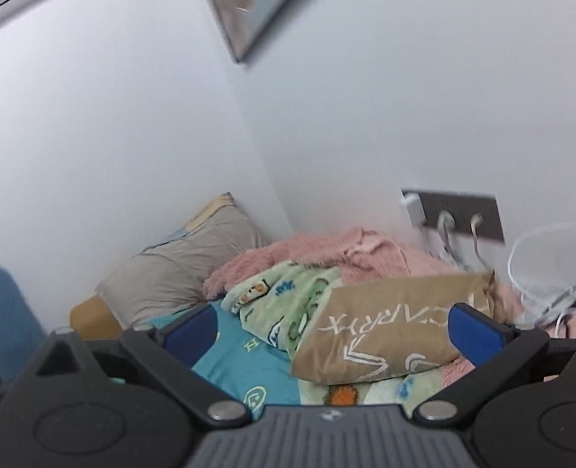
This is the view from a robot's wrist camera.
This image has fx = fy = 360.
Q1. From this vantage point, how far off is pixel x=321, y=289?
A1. Pixel x=321, y=289 sits about 0.777 metres away.

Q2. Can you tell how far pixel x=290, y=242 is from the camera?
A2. 1.094 metres.

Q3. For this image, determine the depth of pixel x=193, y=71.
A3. It's 1.406 metres away.

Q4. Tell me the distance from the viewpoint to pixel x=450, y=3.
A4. I'd estimate 0.363 metres.

